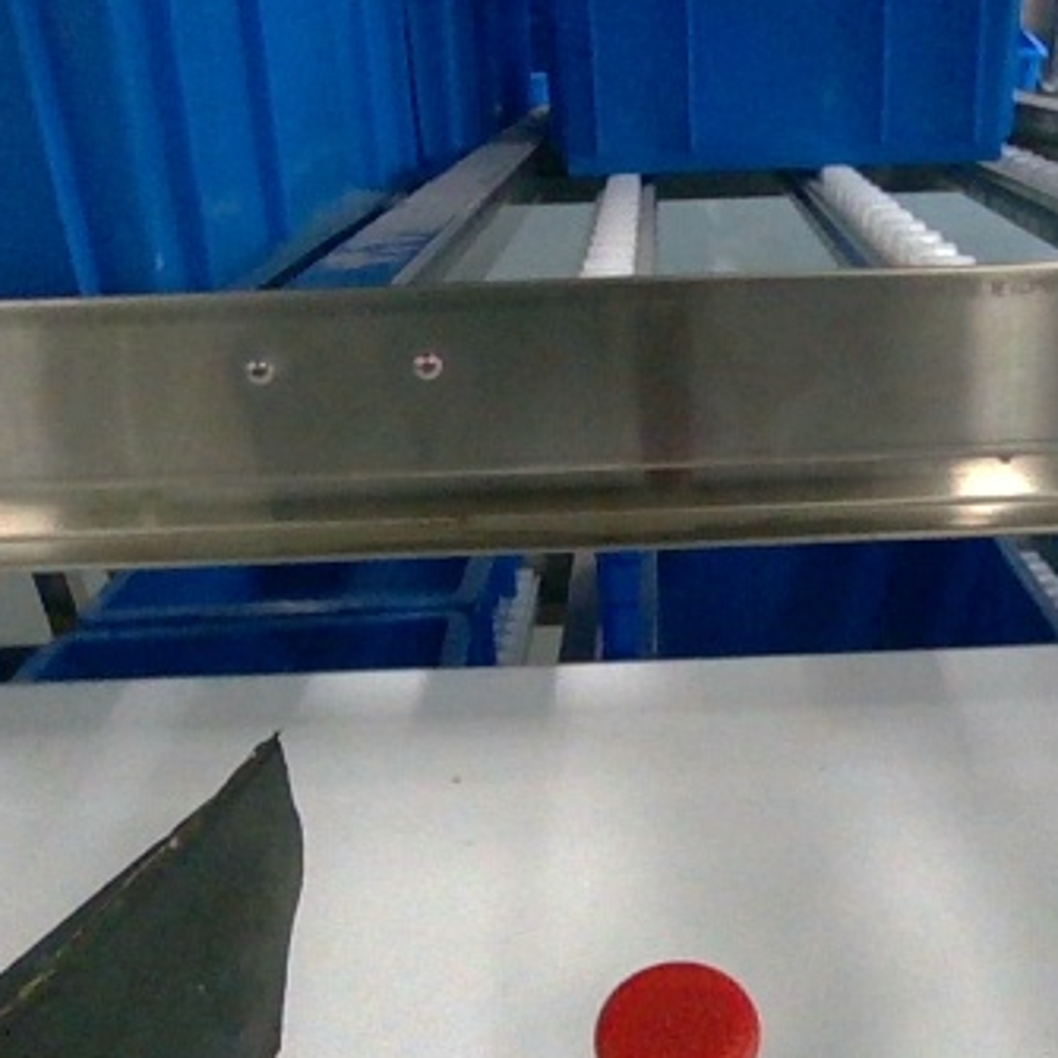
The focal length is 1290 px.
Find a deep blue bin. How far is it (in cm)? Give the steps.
Position in the image: (721, 39)
Endpoints: (555, 44), (1016, 28)
Size in pixels = √((1016 - 555)² + (44 - 28)²) = 461 px
Physical size ≈ 31.1 cm
Depth = focal length · physical size / size in pixels = 1290 · 31.1 / 461 = 87.0 cm
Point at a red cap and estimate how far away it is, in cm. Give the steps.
Position in the image: (680, 1027)
Endpoints: (595, 1035), (759, 1035)
Size in pixels = 759 - 595 = 164 px
Physical size ≈ 3.7 cm
Depth = focal length · physical size / size in pixels = 1290 · 3.7 / 164 = 29.1 cm
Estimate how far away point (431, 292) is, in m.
0.413
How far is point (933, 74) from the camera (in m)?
0.876
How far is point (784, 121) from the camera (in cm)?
88.4
